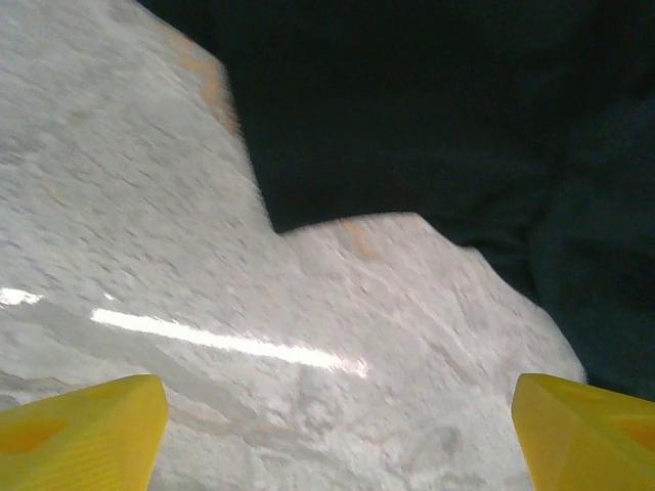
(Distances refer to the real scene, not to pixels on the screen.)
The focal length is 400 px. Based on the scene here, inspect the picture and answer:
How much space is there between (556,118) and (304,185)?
0.394 ft

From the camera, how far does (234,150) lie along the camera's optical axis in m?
0.151

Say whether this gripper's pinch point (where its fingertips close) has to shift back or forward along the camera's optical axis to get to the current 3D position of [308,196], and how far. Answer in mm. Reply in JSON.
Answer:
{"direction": "forward", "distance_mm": 68}

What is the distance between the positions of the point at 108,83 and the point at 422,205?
0.415ft

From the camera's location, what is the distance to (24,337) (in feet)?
0.470

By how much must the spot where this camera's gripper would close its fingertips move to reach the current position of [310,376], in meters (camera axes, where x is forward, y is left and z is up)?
(0.096, 0.012, -0.026)

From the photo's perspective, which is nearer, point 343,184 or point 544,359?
point 343,184

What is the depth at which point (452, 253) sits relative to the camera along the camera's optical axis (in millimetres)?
197

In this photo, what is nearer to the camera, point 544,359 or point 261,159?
point 261,159

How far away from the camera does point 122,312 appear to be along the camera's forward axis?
152mm

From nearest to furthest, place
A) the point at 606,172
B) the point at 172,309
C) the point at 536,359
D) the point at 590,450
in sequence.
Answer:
the point at 590,450
the point at 172,309
the point at 606,172
the point at 536,359

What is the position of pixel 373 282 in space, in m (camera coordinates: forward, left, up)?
(0.186, -0.019, -0.017)

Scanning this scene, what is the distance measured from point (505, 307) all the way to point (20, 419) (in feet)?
0.690

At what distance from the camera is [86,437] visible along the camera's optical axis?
0.066 meters

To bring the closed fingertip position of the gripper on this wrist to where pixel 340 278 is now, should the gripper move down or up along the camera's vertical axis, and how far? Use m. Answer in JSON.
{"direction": "up", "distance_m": 0.020}

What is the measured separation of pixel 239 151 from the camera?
151mm

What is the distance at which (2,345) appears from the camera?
0.142m

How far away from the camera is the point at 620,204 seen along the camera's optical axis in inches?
7.81

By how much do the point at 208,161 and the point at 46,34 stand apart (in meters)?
0.060

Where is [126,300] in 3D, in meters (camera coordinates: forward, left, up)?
(0.152, 0.078, -0.021)

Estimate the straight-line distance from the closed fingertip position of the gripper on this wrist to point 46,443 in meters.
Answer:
0.056

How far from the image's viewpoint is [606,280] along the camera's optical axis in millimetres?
216

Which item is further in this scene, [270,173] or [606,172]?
[606,172]

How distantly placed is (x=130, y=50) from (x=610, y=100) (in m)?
0.196

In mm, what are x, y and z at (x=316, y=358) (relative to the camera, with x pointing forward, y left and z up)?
(187, 7, -52)

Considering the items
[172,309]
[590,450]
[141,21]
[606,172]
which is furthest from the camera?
[606,172]
